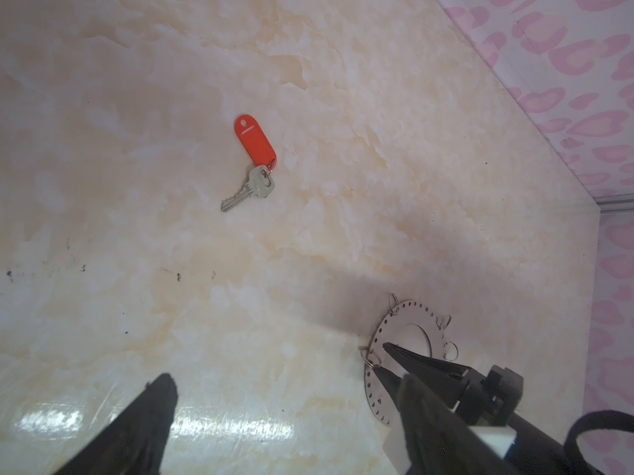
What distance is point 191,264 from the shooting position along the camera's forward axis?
0.196 metres

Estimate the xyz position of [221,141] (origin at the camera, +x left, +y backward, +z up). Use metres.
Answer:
(0.080, -0.211, 0.074)

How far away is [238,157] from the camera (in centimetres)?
21.9

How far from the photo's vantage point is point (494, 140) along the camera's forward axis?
0.464m

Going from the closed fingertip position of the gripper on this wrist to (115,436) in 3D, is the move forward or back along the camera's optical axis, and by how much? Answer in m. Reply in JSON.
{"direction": "back", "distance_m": 0.032}

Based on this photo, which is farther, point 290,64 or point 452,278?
point 452,278

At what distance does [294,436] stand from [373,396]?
0.100 metres

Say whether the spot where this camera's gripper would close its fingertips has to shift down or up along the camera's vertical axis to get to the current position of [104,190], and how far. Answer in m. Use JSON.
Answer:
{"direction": "up", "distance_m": 0.081}

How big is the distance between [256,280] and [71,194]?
0.466 feet

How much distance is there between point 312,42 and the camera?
0.266m

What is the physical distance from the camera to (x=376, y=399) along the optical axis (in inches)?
12.01

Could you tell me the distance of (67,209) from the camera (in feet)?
0.501

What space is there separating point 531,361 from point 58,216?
0.685 m

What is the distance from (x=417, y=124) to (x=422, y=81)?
5.7cm

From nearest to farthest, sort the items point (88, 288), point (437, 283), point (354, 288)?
point (88, 288), point (354, 288), point (437, 283)

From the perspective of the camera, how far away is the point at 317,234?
264mm

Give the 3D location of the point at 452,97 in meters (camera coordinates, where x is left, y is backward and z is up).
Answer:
(-0.186, -0.401, 0.184)

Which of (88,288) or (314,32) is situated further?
(314,32)

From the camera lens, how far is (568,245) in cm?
62.3

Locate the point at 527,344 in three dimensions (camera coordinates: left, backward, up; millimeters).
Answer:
(-360, -513, -173)

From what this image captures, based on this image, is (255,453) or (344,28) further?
(344,28)

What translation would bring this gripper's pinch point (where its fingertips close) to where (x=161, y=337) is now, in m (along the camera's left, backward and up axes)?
(0.102, -0.090, -0.018)

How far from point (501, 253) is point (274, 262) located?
402mm

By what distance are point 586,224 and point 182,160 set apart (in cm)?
86.5

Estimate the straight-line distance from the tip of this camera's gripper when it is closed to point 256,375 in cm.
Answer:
15.1

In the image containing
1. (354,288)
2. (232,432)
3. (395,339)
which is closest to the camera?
(232,432)

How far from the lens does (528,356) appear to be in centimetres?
51.2
